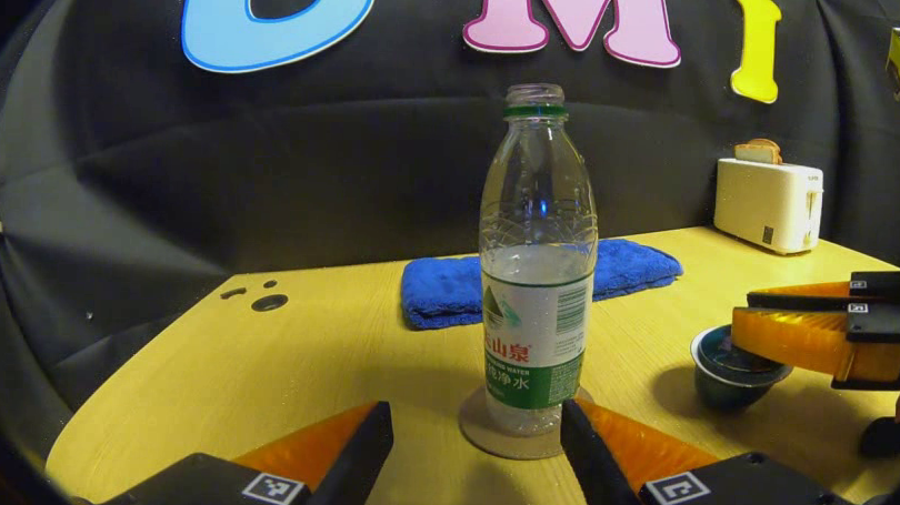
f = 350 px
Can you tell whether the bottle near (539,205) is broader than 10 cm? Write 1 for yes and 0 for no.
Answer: 0
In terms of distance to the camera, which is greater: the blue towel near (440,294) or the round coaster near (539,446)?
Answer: the blue towel
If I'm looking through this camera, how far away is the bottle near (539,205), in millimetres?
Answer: 148 mm
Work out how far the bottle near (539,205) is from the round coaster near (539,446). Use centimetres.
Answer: 16.7 cm
